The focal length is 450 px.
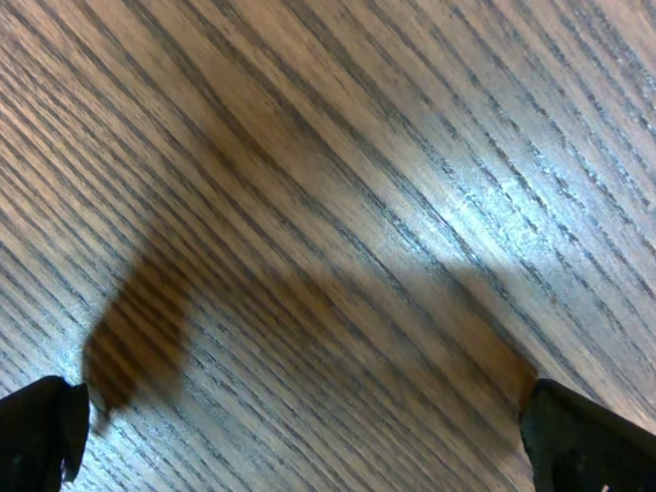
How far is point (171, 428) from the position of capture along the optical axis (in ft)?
0.32

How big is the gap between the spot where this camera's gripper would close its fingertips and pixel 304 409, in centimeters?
0.6

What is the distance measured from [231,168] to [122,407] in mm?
60

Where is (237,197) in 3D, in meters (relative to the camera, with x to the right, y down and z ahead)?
(-0.018, -0.010, 0.087)

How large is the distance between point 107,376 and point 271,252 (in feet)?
0.15

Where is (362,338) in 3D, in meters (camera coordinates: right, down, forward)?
(0.007, 0.020, 0.095)

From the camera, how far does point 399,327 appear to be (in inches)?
3.74

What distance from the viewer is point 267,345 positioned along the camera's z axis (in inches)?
3.72

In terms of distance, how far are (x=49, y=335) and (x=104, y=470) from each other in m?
0.04

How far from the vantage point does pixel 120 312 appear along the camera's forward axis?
92 millimetres

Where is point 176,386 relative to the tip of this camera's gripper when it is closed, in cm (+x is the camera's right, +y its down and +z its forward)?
(-2.4, -0.3, 0.1)

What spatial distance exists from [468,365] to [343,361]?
27 mm

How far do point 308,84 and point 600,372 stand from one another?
0.281 ft

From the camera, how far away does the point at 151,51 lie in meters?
0.08

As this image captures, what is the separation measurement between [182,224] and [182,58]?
32 millimetres

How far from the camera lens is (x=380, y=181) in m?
0.09

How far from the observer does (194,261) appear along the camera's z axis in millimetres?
90

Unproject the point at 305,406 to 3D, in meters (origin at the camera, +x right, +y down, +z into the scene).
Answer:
(-0.005, 0.036, 0.098)

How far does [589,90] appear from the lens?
8.6cm

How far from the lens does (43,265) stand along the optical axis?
0.293 ft

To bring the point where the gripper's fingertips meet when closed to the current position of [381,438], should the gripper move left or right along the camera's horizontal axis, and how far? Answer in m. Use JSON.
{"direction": "right", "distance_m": 0.021}
